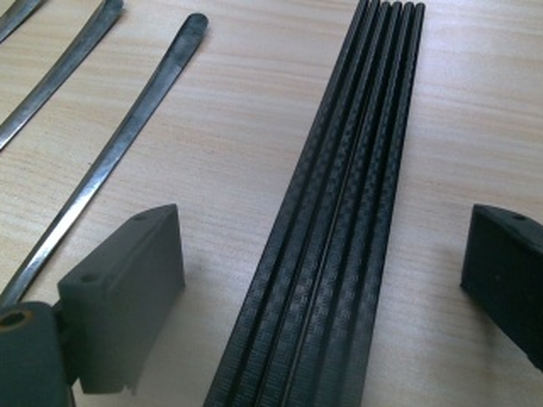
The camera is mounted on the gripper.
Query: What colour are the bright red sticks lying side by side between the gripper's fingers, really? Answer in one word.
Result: Black
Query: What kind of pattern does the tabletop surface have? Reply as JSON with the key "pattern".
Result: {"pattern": "wood grain"}
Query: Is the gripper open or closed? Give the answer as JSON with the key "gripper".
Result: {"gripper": "open"}
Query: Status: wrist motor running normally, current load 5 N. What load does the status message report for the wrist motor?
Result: The wrist motor's current load is reported as 5 N.
Query: Checking: how far is pixel 352,116 from my camera right now?
Result: Roughly 5.0 in from the viewpoint.
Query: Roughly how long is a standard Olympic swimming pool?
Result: A standard Olympic swimming pool is 50 metres long.
